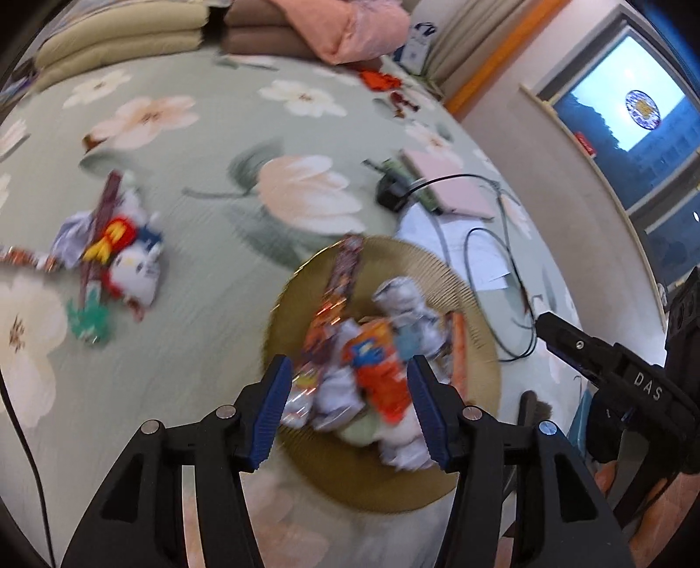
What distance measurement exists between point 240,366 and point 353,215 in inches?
9.71

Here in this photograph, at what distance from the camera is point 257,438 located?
0.069 metres

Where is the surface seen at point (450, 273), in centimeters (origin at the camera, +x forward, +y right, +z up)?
(29.0, 11.7, 2.1)

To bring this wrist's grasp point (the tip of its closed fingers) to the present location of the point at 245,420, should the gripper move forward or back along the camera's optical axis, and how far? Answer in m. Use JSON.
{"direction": "back", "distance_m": 0.058}

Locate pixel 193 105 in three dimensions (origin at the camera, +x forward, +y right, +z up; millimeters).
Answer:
(336, -276, 336)

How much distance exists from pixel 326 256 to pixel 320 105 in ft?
1.528

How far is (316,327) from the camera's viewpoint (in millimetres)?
202

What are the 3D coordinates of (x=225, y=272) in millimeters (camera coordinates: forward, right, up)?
(253, -124, 20)

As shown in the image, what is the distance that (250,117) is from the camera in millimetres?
374

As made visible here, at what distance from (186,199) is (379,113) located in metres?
0.555

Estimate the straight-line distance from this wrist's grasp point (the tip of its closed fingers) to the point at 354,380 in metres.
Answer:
0.090

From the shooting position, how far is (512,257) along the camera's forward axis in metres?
0.523

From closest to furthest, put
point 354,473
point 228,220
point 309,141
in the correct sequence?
point 354,473
point 228,220
point 309,141

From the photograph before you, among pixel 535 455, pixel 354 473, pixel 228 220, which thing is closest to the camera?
pixel 535 455

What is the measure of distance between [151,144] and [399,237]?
15.85 inches

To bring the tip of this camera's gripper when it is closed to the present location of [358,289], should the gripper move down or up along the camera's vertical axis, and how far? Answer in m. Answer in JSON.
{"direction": "up", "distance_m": 0.038}

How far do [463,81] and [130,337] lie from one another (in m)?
2.015

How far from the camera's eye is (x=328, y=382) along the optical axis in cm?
20.2

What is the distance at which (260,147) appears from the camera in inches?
13.80

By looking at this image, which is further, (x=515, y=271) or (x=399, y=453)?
(x=515, y=271)

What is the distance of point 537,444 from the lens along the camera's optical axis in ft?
0.182

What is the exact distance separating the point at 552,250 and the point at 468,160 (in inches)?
37.91

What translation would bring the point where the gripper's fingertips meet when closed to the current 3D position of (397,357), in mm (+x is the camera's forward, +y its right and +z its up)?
(86, 42, -19)

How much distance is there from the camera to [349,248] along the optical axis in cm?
23.2

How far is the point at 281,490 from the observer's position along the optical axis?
7.40 inches

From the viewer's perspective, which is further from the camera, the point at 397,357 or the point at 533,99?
the point at 533,99

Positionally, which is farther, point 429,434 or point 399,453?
point 399,453
